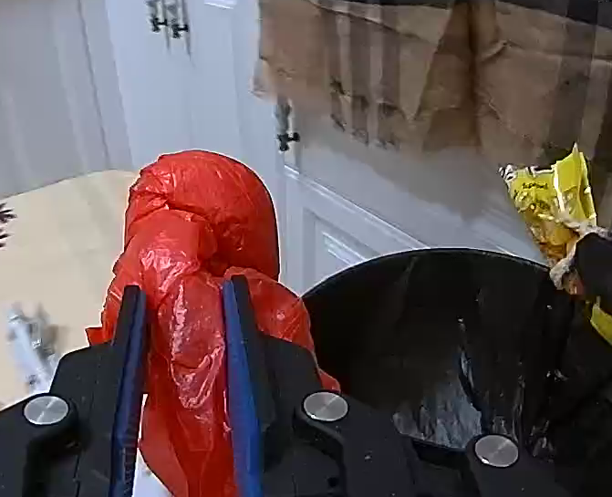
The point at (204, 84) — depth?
around 896 millimeters
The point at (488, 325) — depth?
around 440 millimeters
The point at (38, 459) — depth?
around 69 millimeters
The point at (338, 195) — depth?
around 761 millimeters
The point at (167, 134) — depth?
around 1087 millimeters
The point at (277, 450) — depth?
around 80 millimeters
